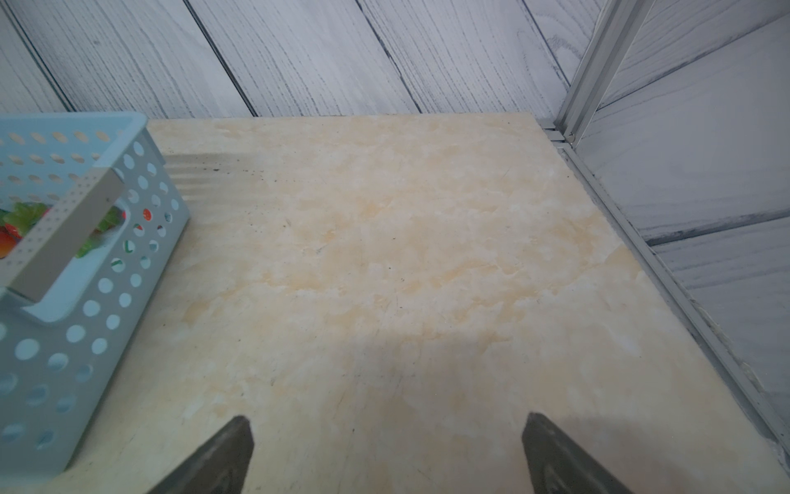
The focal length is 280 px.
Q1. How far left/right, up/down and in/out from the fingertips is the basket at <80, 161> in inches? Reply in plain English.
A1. It needs 8.7 in to the left, 2.2 in up and 5.5 in forward.

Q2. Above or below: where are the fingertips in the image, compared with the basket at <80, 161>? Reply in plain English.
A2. In the image, the fingertips are below the basket at <80, 161>.

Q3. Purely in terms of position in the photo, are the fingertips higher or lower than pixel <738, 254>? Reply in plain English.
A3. The fingertips are lower in the photo.

